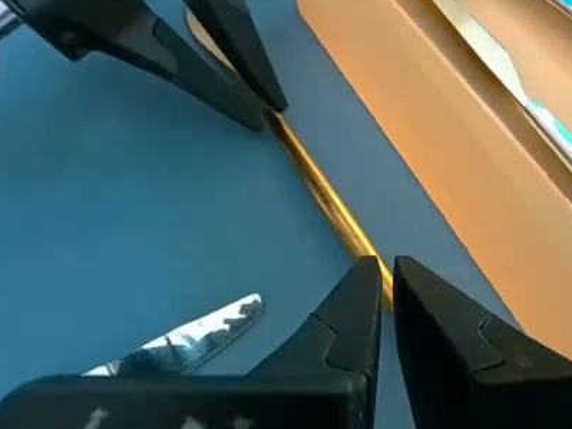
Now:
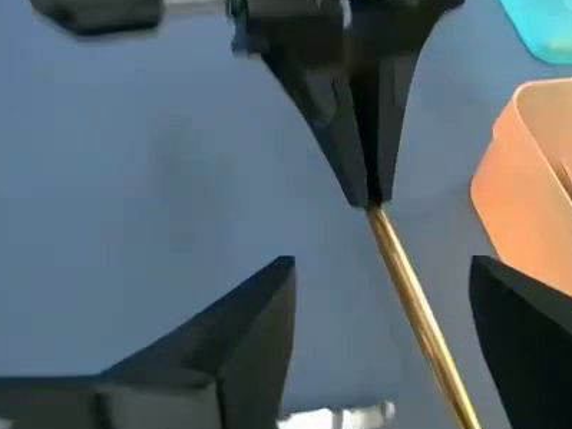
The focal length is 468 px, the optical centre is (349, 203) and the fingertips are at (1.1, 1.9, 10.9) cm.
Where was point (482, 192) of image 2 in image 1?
[316, 19]
